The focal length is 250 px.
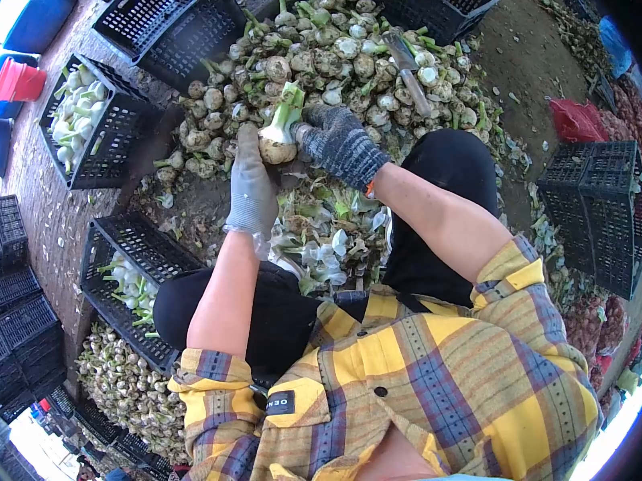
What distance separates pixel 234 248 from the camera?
259mm

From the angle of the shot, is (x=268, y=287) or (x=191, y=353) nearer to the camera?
(x=191, y=353)

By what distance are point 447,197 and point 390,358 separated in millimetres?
180

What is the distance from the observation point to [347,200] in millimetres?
645

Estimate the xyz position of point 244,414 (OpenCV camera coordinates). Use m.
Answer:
(-0.072, 0.177, 0.196)

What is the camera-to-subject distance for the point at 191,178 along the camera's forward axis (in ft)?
2.29

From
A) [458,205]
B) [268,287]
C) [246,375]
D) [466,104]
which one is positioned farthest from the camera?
[466,104]

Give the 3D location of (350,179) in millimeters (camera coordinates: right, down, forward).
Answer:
(31, -63, 251)

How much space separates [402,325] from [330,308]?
0.17m

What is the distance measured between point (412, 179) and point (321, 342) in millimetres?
283

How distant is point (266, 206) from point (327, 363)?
0.618ft

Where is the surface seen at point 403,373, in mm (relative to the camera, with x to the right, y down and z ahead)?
(83, 129, 208)

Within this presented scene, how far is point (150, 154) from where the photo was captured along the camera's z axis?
610mm

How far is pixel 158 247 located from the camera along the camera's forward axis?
0.68 metres

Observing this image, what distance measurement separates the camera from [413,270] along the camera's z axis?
1.167 feet

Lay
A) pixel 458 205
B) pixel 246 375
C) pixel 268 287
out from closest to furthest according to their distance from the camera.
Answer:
pixel 458 205
pixel 246 375
pixel 268 287

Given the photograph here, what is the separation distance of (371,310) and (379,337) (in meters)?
0.09

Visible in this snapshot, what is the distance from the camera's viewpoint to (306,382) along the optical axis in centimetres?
22.4

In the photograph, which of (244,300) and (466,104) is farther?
(466,104)

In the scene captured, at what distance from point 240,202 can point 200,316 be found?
0.456ft

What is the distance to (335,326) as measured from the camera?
0.38m

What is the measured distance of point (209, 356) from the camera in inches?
9.21
